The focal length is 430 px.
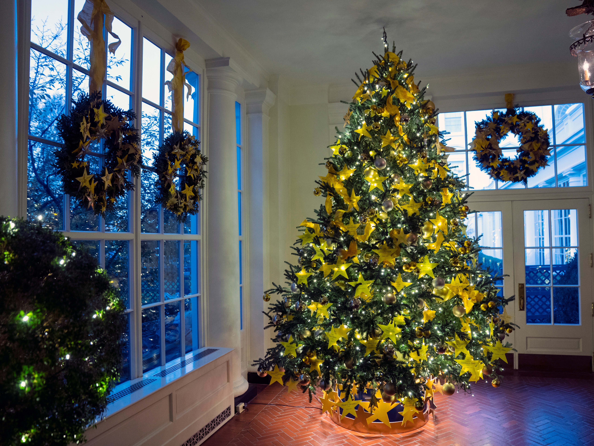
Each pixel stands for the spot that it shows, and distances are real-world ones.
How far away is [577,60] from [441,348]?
2477 millimetres

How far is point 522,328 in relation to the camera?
4946 millimetres

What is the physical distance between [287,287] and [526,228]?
113 inches

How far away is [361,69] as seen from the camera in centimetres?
463

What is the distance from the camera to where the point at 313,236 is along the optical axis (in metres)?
3.23

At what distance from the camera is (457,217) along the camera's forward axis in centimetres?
342

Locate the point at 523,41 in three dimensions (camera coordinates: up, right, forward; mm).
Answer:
(1757, 2194, 4149)

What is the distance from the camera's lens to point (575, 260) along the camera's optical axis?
488 centimetres

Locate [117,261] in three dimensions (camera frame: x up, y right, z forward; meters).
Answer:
(-0.25, -1.18, 2.82)

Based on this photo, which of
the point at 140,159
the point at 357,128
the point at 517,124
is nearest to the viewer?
the point at 140,159

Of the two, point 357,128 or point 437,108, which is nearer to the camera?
point 357,128

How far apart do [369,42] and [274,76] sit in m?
1.28

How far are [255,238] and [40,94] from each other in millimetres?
2784

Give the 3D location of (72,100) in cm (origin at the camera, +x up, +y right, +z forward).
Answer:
(66, -121, 231)

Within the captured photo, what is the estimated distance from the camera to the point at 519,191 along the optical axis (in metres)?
5.00

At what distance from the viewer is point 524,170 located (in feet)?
16.2

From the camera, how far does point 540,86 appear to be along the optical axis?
4.83 meters

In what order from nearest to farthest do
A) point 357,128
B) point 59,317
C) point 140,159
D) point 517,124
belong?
point 59,317 < point 140,159 < point 357,128 < point 517,124

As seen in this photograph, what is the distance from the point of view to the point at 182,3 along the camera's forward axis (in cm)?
320

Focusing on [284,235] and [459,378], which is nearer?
[459,378]

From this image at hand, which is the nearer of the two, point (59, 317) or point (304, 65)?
point (59, 317)

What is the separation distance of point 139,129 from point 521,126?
4.19m

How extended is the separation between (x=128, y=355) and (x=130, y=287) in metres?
0.45
